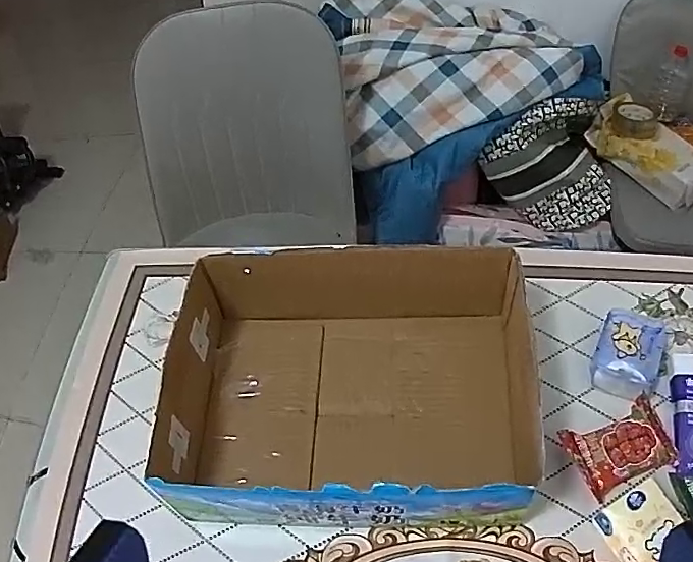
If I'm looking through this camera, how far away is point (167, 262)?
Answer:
around 0.799 metres
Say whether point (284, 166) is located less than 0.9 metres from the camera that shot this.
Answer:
no
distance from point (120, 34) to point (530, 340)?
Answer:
around 3.036 metres
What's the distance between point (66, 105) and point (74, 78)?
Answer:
around 0.231 metres
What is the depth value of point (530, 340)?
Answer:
around 0.533 metres
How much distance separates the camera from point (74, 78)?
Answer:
around 2.651 metres
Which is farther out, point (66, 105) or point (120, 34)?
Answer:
point (120, 34)
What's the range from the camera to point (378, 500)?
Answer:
around 0.475 metres
